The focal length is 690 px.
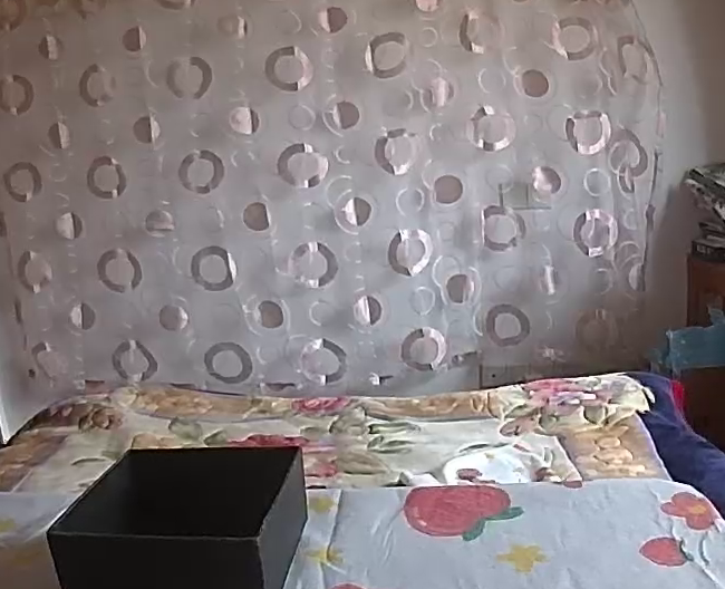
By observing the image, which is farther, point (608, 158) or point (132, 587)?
point (608, 158)

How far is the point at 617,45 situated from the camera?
209.8 cm

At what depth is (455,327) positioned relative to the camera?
2.266 metres

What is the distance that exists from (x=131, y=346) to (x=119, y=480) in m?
1.954

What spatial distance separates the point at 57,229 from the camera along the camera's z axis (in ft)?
7.281

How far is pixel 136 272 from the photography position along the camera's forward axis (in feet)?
7.365

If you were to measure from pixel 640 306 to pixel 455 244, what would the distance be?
0.670 meters

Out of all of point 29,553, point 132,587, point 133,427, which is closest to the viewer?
point 132,587

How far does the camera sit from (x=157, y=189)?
2.201 metres

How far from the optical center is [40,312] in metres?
2.262

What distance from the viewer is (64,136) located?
2.168 metres

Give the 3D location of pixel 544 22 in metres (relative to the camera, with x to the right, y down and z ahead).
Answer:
(0.608, -0.911, 2.094)

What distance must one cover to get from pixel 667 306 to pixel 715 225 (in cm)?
33.7

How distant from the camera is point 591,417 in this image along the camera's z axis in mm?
1309

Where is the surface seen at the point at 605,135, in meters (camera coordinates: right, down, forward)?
(0.794, -0.544, 2.128)

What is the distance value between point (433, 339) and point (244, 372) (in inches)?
25.27

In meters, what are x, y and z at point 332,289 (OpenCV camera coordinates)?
(-0.096, -0.017, 2.250)

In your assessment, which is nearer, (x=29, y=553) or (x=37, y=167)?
(x=29, y=553)

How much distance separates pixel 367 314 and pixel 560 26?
1.174 meters

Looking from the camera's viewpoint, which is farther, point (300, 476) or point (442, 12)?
point (442, 12)

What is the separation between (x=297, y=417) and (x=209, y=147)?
3.593 ft

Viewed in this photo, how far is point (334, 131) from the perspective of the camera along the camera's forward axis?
2172 millimetres

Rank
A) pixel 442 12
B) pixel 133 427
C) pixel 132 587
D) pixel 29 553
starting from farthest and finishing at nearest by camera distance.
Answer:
1. pixel 442 12
2. pixel 133 427
3. pixel 29 553
4. pixel 132 587
